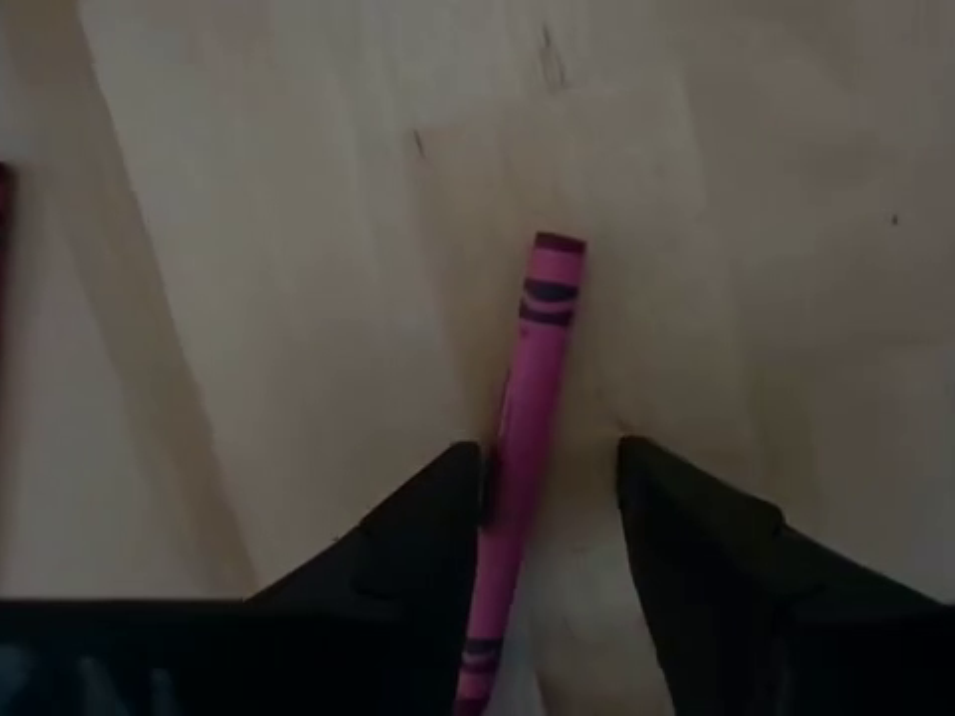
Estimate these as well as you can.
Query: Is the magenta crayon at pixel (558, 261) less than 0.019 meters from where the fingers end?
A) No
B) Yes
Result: A
